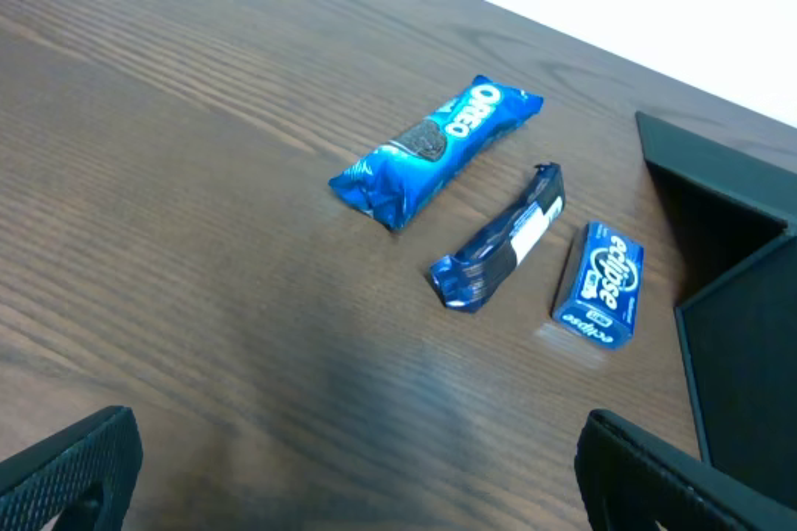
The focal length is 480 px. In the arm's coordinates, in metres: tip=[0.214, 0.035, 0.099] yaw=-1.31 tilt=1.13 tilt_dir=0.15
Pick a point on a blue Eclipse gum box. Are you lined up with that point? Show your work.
Blue Eclipse gum box: at (598, 289)
Where the gripper would land if lowered straight down: (278, 529)
Offset right in the image ≈ 0.163 m
Offset up in the image ≈ 0.123 m
Image right, in the arm's axes = (cos(yaw), sin(yaw)) = (cos(-1.31), sin(-1.31)) = (0.258, -0.966)
Image up, in the arm's axes = (-sin(yaw), cos(yaw)) = (0.966, 0.258)
Move = offset right × image right + offset up × image up = 0.163 × (0.258, -0.966) + 0.123 × (0.966, 0.258) = (0.161, -0.126) m
Goal = tip + move = (0.214, 0.035) + (0.161, -0.126) = (0.375, -0.091) m
Length of the move = √(0.161² + (-0.126)²) = 0.204 m
Lined up (within 0.02 m)? 0.204 ≥ 0.02, so no
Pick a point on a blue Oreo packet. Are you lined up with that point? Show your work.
Blue Oreo packet: at (396, 179)
Where the gripper would land if lowered straight down: (278, 529)
Offset right in the image ≈ 0.042 m
Offset up in the image ≈ 0.165 m
Image right, in the arm's axes = (cos(yaw), sin(yaw)) = (cos(-1.31), sin(-1.31)) = (0.258, -0.966)
Image up, in the arm's axes = (-sin(yaw), cos(yaw)) = (0.966, 0.258)
Move = offset right × image right + offset up × image up = 0.042 × (0.258, -0.966) + 0.165 × (0.966, 0.258) = (0.170, 0.002) m
Goal = tip + move = (0.214, 0.035) + (0.170, 0.002) = (0.384, 0.037) m
Length of the move = √(0.170² + 0.002²) = 0.170 m
Lined up (within 0.02 m)? 0.170 ≥ 0.02, so no
